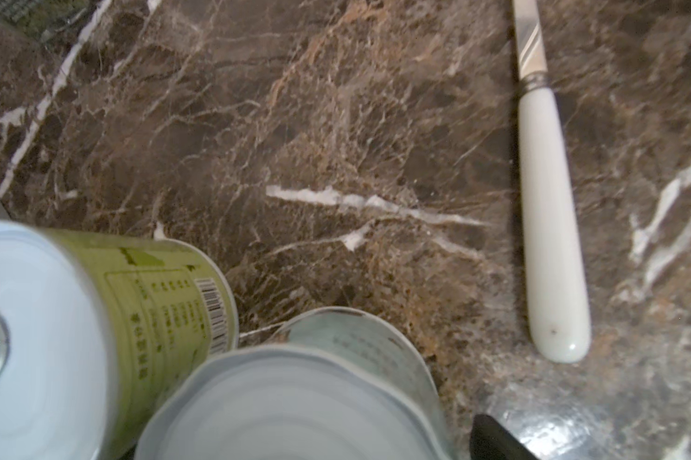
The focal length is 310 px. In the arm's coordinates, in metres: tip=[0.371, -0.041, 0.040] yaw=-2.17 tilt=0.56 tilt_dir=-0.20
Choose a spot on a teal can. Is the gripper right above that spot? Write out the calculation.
Teal can: pixel (305, 437)
Where the gripper would land: (323, 433)
Error right in the picture ≈ 0.006 m (measured in the arm's xy plane; from this camera angle, the point appears left of the landing spot)
Error up in the picture ≈ 0.015 m
Picture right, in the arm's axes = (cos(yaw), sin(yaw)) = (cos(-2.17), sin(-2.17)) = (-0.564, -0.826)
Picture up, in the arm's axes = (-sin(yaw), cos(yaw)) = (0.826, -0.564)
Move = error right * picture right + error up * picture up = 0.006 * (-0.564, -0.826) + 0.015 * (0.826, -0.564) = (0.009, -0.013) m
Target = tip + move = (0.371, -0.041) + (0.009, -0.013) = (0.380, -0.054) m
Distance to move = sqrt(0.009^2 + (-0.013)^2) = 0.016 m
Lined up (within 0.02 m)? 0.016 < 0.02, so yes
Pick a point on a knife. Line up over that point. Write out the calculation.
Knife: pixel (551, 231)
Where the gripper would land: (323, 433)
Error right in the picture ≈ 0.071 m
Error up in the picture ≈ 0.057 m
Picture right, in the arm's axes = (cos(yaw), sin(yaw)) = (cos(-2.17), sin(-2.17)) = (-0.564, -0.826)
Picture up, in the arm's axes = (-sin(yaw), cos(yaw)) = (0.826, -0.564)
Move = error right * picture right + error up * picture up = 0.071 * (-0.564, -0.826) + 0.057 * (0.826, -0.564) = (0.007, -0.091) m
Target = tip + move = (0.371, -0.041) + (0.007, -0.091) = (0.378, -0.132) m
Distance to move = sqrt(0.007^2 + (-0.091)^2) = 0.091 m
Lined up before the move (within 0.02 m)? 0.091 >= 0.02, so no
